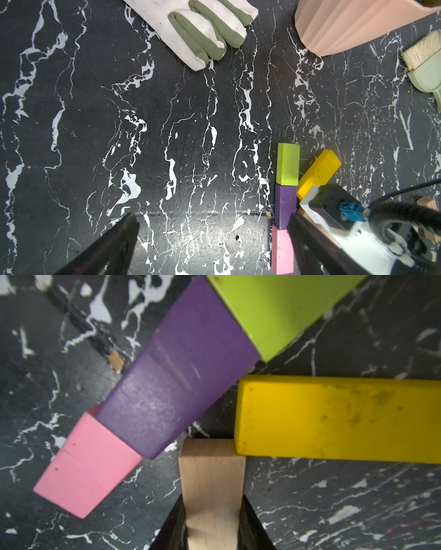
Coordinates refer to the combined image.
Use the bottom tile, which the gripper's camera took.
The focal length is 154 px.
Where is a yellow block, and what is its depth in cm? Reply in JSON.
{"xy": [334, 417], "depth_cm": 5.8}
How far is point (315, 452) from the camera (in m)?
0.06
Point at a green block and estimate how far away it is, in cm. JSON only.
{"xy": [275, 306], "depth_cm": 4.5}
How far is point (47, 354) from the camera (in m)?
0.07
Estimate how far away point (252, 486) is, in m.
0.09
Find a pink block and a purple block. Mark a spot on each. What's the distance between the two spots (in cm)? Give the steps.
Pink block: at (88, 463), depth ≈ 7.0 cm
Purple block: at (181, 382), depth ≈ 5.5 cm
Gap across the image ≈ 5.6 cm
Depth gap = 7.0 − 5.5 = 1.5 cm
Straight-line distance = √(gap across the image² + depth gap²) = √(5.6² + 1.5²) = 5.8 cm
